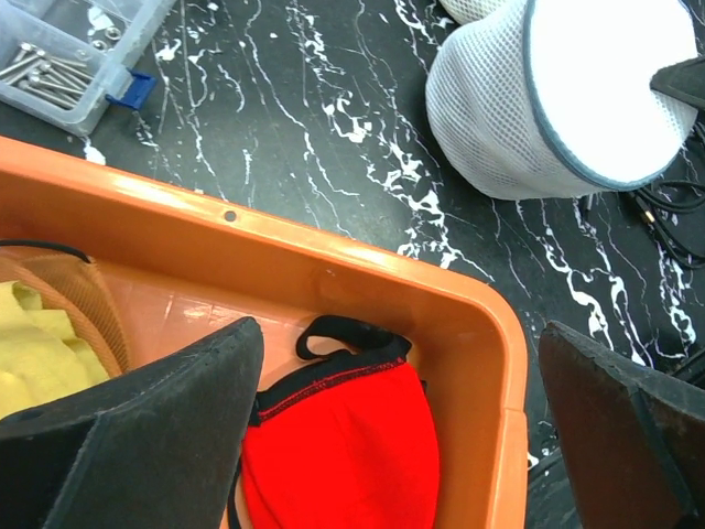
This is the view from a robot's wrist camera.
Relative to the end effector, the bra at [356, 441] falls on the left.
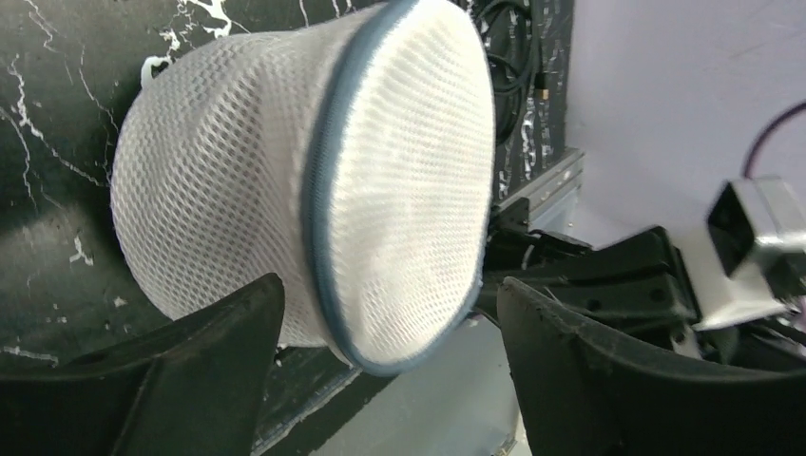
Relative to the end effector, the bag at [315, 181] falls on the left.
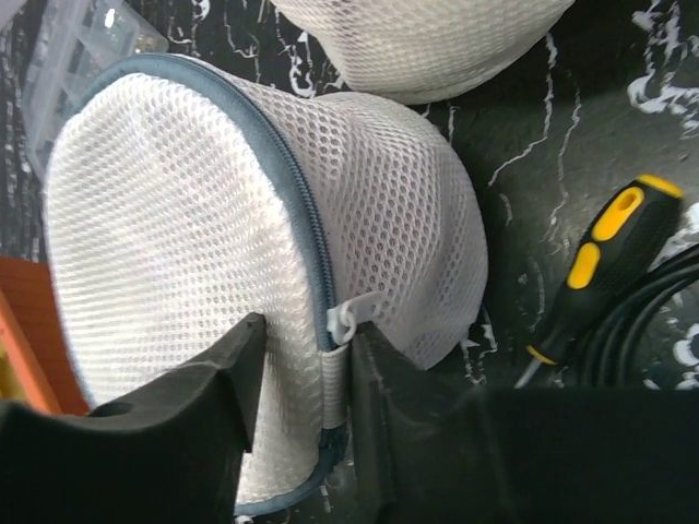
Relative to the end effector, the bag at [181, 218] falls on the left.
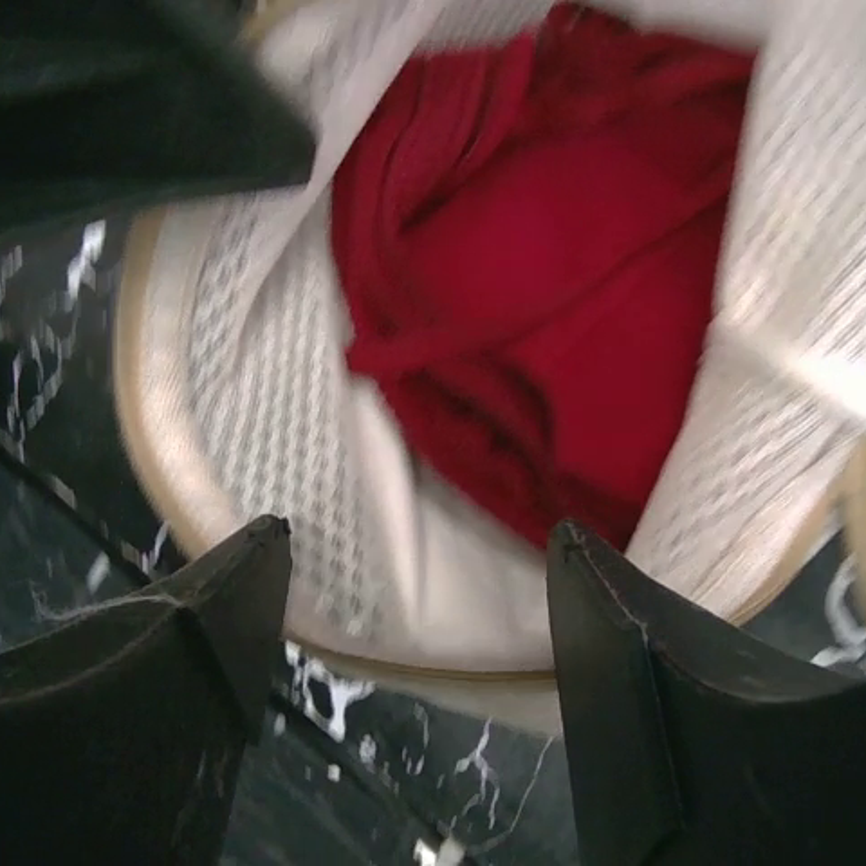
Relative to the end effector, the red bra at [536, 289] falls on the right.
